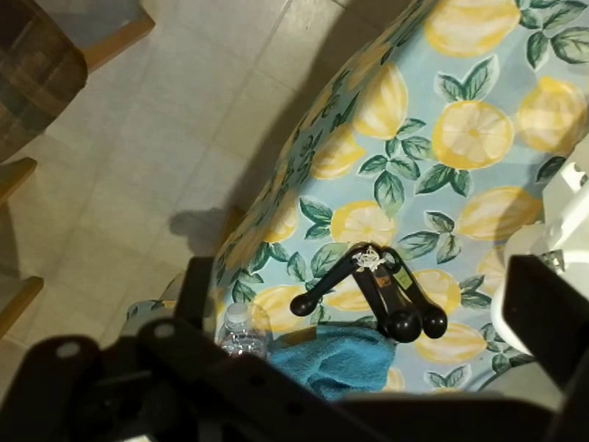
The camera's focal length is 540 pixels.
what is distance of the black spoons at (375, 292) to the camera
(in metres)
0.658
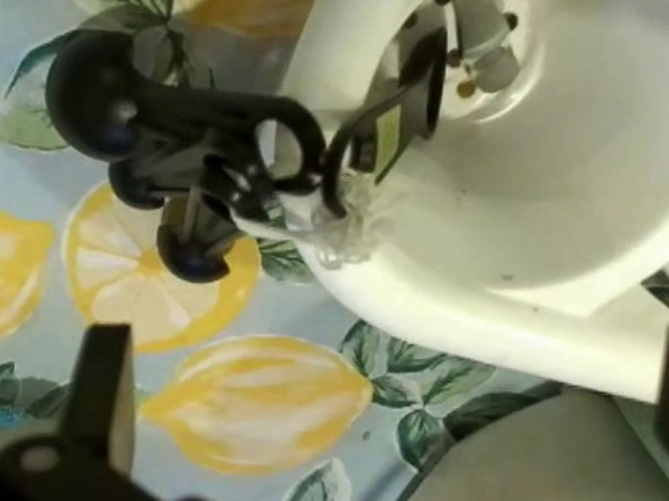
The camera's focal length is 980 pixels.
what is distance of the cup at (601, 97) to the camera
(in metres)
0.310
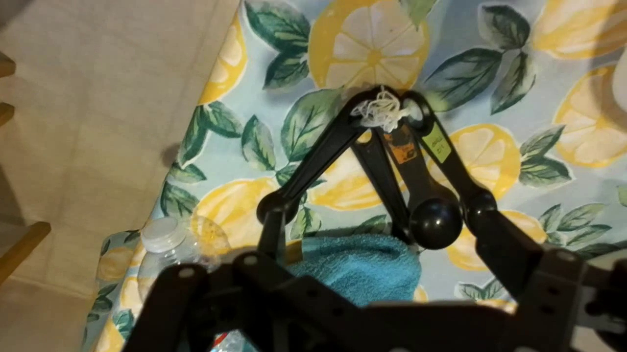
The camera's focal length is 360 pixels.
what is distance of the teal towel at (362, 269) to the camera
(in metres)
0.283
